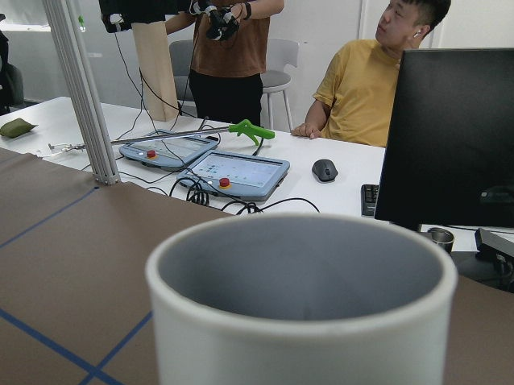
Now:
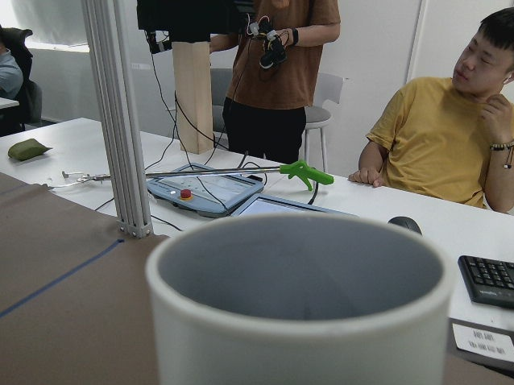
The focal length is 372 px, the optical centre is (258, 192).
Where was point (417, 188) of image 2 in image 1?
[350, 137]
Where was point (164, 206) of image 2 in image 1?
[135, 165]
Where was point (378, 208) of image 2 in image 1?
[310, 155]
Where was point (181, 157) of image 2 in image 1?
[150, 125]
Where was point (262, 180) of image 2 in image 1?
[217, 139]
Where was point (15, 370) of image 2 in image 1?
[29, 266]
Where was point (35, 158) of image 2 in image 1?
[23, 135]
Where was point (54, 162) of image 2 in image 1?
[40, 137]
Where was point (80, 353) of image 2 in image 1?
[71, 254]
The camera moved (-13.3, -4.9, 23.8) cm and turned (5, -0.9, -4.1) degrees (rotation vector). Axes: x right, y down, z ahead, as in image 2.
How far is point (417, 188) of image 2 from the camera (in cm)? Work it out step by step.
Same point in image 1: (350, 137)
Lens distortion: small
With the camera's turn undone = (350, 137) rotated by (-5, 0.9, 4.1) degrees = (358, 177)
Shift in x = 358 − 417 = -59 px
Pixels from centre = 358 − 258 = 100 px
Depth = (focal length × move right − pixels from centre × move ahead) / shift = (372 × (-13.3) − 100 × 23.8) / (-59) = (-4947.6 − 2380) / (-59) = -7327.6 / (-59) = 124.2 cm
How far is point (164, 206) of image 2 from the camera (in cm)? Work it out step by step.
Same point in image 1: (135, 165)
Lens distortion: small
With the camera's turn undone = (135, 165) rotated by (-5, 0.9, 4.1) degrees = (143, 189)
Shift in x = 143 − 164 = -21 px
Pixels from centre = 143 − 258 = -115 px
Depth = (focal length × move right − pixels from centre × move ahead) / shift = (372 × (-13.3) − (-115) × 23.8) / (-21) = (-4947.6 − (-2737)) / (-21) = -2210.6 / (-21) = 105.3 cm
